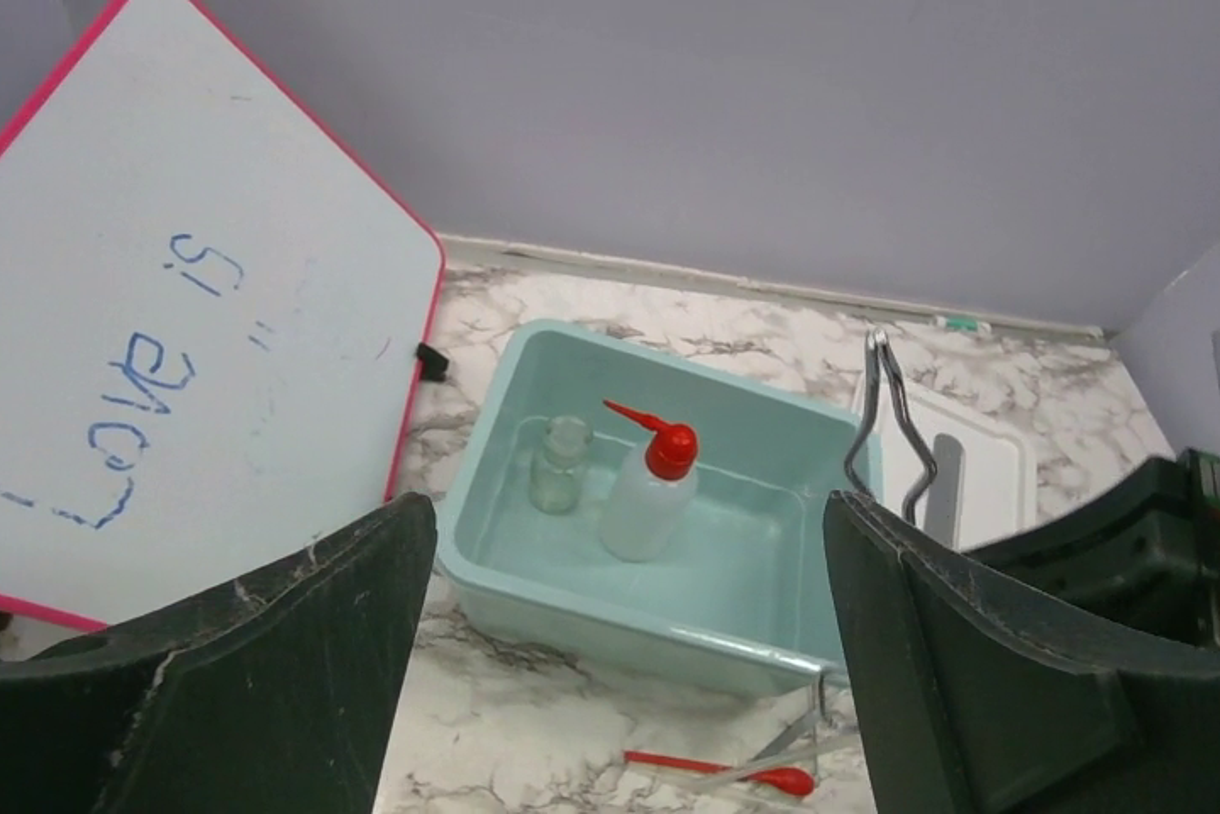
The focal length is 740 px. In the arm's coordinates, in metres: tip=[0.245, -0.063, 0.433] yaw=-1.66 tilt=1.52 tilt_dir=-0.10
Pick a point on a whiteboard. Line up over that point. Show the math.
Whiteboard: at (163, 340)
Where the gripper would land: below the picture
Offset right in the picture ≈ -0.229 m
Offset up in the picture ≈ 0.224 m
Picture right, in the arm's axes = (cos(yaw), sin(yaw)) = (cos(-1.66), sin(-1.66)) = (-0.089, -0.996)
Picture up, in the arm's axes = (-sin(yaw), cos(yaw)) = (0.996, -0.089)
Move = offset right · picture right + offset up · picture up = -0.229 · (-0.089, -0.996) + 0.224 · (0.996, -0.089) = (0.243, 0.208) m
Target = tip + move = (0.245, -0.063) + (0.243, 0.208) = (0.488, 0.145) m
Length of the move = √(0.243² + 0.208²) = 0.320 m
Lined up already (within 0.02 m)? 0.320 ≥ 0.02, so no
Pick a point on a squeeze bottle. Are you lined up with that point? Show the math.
Squeeze bottle: at (648, 501)
Where the gripper would land: below the picture
Offset right in the picture ≈ 0.084 m
Offset up in the picture ≈ 0.201 m
Picture right, in the arm's axes = (cos(yaw), sin(yaw)) = (cos(-1.66), sin(-1.66)) = (-0.089, -0.996)
Picture up, in the arm's axes = (-sin(yaw), cos(yaw)) = (0.996, -0.089)
Move = offset right · picture right + offset up · picture up = 0.084 · (-0.089, -0.996) + 0.201 · (0.996, -0.089) = (0.193, -0.102) m
Target = tip + move = (0.245, -0.063) + (0.193, -0.102) = (0.438, -0.165) m
Length of the move = √(0.193² + (-0.102)²) = 0.218 m
Lined up (within 0.02 m)? 0.218 ≥ 0.02, so no
